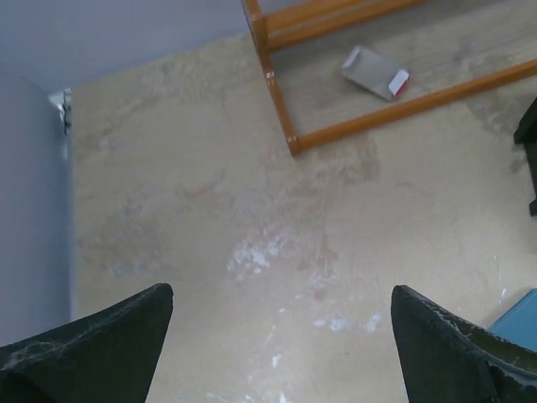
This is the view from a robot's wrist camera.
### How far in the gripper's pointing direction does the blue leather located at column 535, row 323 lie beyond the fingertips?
9 cm.

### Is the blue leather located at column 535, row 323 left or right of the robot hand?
Right.

